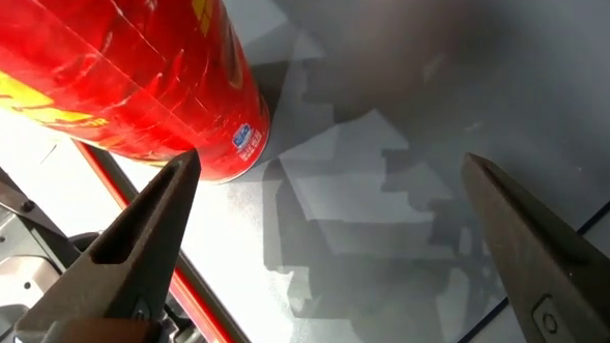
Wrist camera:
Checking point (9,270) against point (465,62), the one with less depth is point (465,62).
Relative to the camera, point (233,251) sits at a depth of 19.2 cm.
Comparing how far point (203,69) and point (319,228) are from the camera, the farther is point (319,228).
